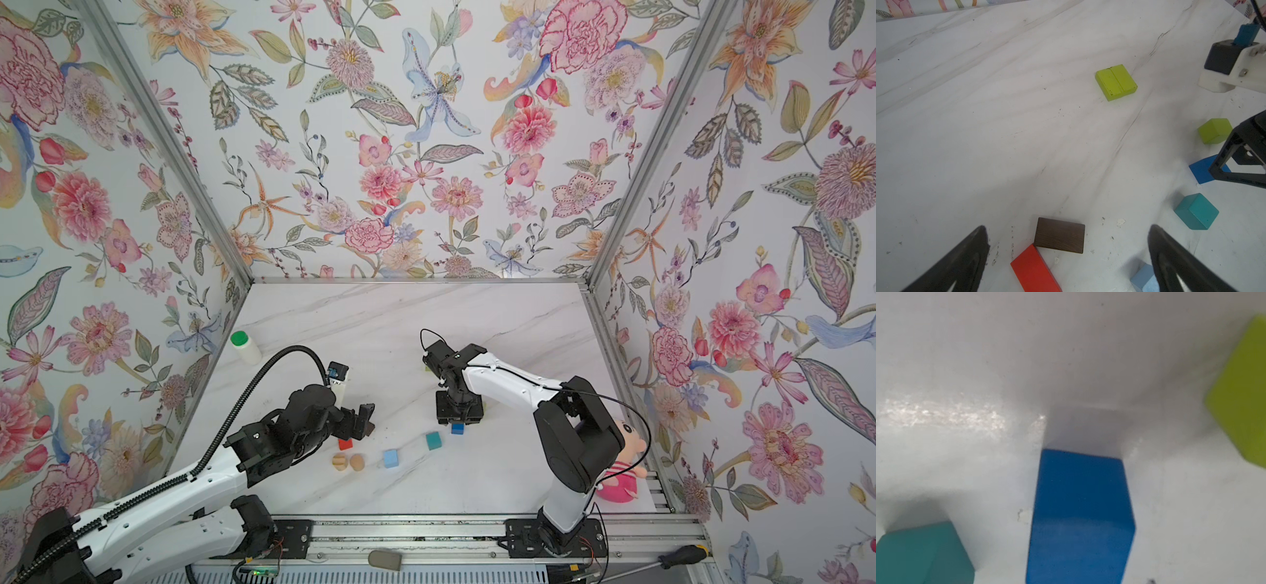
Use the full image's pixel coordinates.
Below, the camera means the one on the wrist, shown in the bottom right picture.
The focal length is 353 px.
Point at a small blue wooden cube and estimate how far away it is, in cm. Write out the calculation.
Position in the image: (1077, 527)
Endpoints: (1033, 517), (1134, 531)
Size in the image = √((1134 - 1033)² + (531 - 517)²) = 102 px
True size ≈ 2.9 cm
Depth = focal length · true size / size in the image = 353 · 2.9 / 102 = 10.0 cm
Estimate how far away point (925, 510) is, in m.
0.140
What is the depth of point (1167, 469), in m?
0.126
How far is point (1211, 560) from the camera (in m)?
0.143
